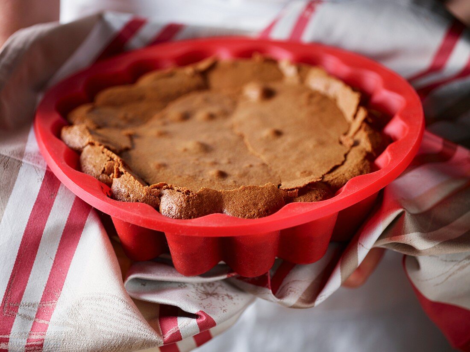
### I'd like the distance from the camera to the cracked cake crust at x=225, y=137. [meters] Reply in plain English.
The cracked cake crust at x=225, y=137 lies at roughly 0.510 meters from the camera.

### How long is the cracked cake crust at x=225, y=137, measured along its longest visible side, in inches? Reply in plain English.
Based on the photo, the length of the cracked cake crust at x=225, y=137 is estimated at 9.0 inches.

